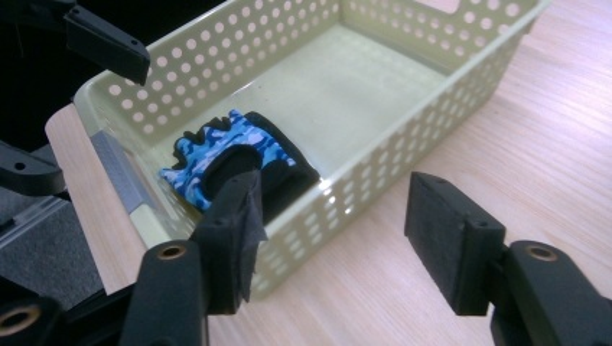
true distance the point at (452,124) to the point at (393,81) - 0.081 m
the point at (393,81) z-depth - 0.303 m
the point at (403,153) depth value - 0.214 m
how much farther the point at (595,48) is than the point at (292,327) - 0.083 m
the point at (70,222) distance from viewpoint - 1.077 m
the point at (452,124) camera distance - 0.248 m
